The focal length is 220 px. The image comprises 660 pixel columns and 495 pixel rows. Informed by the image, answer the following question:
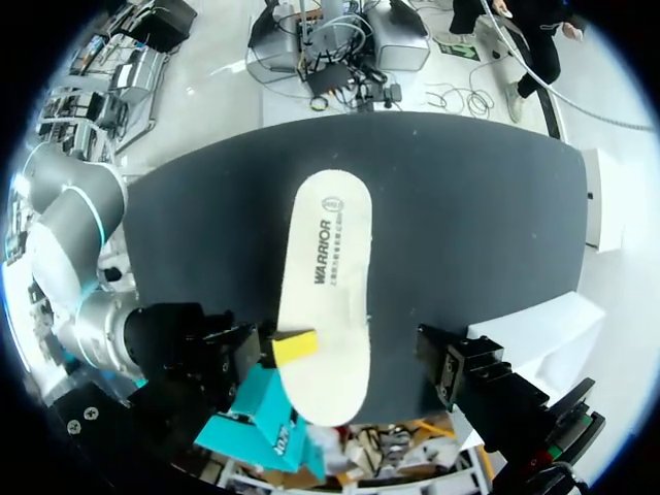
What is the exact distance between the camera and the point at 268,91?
806 mm

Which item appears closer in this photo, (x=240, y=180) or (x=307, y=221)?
(x=307, y=221)

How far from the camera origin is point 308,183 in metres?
0.17

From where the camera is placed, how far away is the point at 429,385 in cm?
39.2

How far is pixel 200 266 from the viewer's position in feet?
1.16

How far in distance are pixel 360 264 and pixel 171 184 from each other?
1.297 ft

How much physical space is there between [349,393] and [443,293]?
239 mm

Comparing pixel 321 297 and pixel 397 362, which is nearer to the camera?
pixel 321 297

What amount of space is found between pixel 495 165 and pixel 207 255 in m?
0.53

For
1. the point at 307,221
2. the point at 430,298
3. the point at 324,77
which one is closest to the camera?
the point at 307,221

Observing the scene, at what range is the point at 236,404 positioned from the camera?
0.26 m

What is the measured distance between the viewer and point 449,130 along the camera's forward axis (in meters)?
0.27

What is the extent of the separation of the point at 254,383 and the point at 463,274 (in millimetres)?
407

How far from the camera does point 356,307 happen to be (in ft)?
0.58

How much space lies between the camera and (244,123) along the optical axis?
0.93 metres

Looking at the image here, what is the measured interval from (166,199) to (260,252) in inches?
9.47

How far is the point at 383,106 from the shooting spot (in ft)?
2.63

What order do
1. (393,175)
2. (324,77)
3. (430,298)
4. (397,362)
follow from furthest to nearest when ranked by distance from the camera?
(324,77)
(397,362)
(430,298)
(393,175)

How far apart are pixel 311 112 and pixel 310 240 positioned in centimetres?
90.5

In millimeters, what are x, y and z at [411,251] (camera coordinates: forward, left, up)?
(319, -115, 3)

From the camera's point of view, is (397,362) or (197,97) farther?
(197,97)

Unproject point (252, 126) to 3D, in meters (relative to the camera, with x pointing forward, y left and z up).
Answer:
(0.930, 0.435, 0.657)

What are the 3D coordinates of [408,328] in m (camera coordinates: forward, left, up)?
(0.354, -0.128, -0.133)
